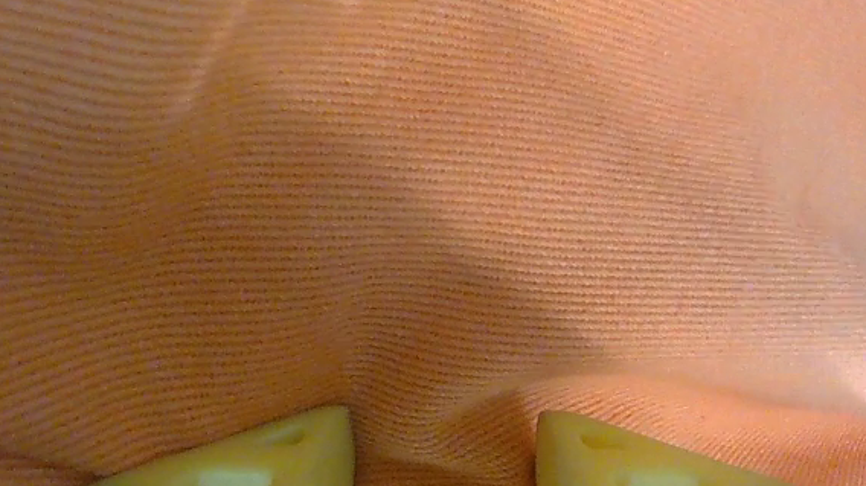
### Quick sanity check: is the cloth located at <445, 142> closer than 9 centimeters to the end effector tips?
Yes

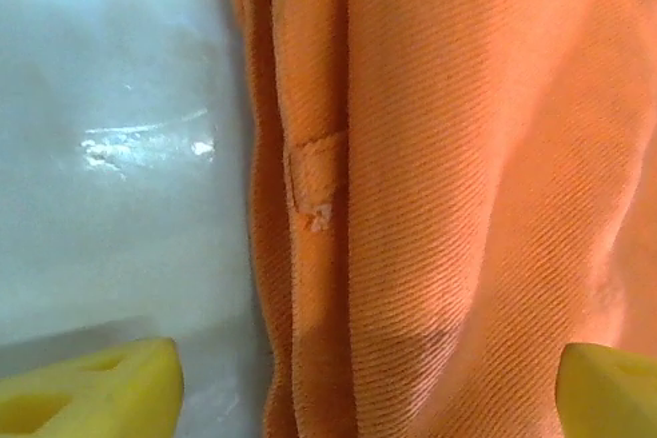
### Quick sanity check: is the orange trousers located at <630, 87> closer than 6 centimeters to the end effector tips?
No

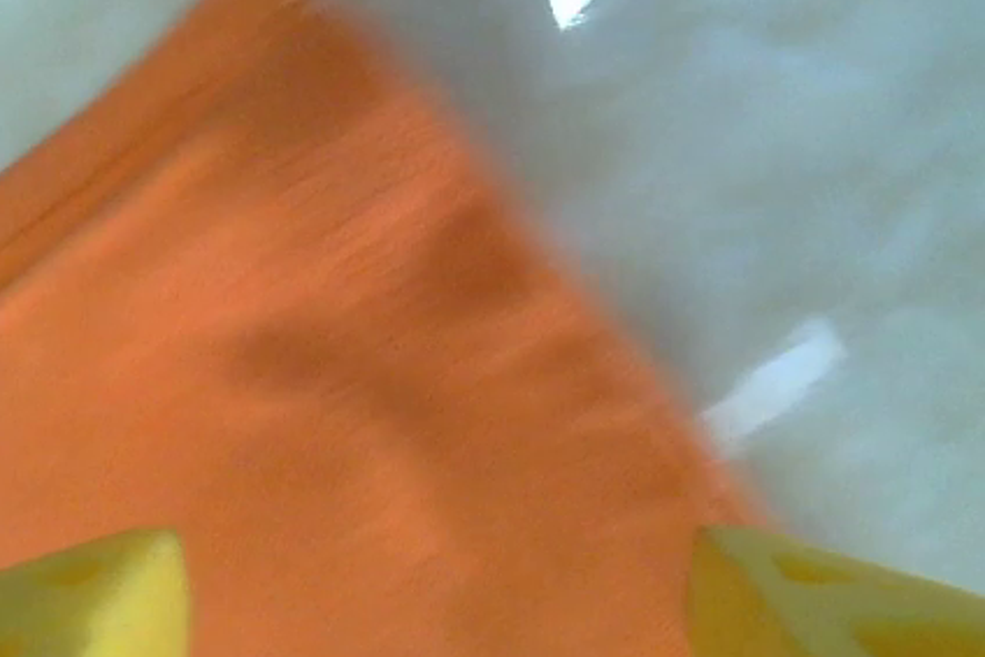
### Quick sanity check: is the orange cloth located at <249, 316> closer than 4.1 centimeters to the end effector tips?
No

